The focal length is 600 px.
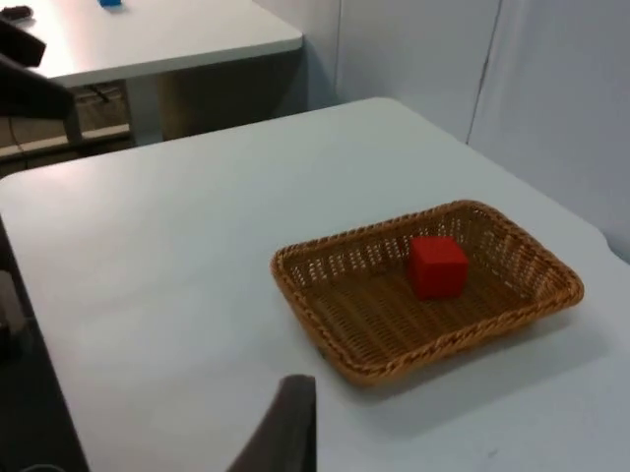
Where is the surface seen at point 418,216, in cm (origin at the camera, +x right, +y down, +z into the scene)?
(12.2, -4.2, 69.6)

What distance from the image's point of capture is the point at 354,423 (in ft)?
1.79

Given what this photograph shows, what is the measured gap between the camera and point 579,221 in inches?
32.45

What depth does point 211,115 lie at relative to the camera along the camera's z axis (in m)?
1.70

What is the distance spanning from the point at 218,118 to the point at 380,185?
945 mm

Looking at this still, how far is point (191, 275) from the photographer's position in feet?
2.25

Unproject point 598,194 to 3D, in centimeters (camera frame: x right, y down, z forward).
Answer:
(37.4, -7.8, 79.6)

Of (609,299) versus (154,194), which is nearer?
(609,299)

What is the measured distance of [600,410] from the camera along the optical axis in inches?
22.72

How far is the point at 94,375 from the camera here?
570 millimetres

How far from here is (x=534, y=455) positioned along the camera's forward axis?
533 mm

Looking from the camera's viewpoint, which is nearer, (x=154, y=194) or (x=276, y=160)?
(x=154, y=194)

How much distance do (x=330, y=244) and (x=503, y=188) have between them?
358 mm

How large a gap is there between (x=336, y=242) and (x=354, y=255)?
1.22 inches

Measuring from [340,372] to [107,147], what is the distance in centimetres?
184.0

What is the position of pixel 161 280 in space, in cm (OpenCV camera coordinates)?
(-17.1, 3.1, 67.7)

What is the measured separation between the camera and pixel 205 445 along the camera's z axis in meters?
0.52

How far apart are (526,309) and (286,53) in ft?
3.24

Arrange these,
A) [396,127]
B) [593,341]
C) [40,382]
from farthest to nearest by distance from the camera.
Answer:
[396,127], [593,341], [40,382]

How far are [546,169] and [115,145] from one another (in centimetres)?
172.9

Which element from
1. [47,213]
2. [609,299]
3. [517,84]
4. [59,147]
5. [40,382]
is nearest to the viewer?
[40,382]

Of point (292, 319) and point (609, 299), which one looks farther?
point (609, 299)

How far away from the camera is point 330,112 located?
3.395 ft
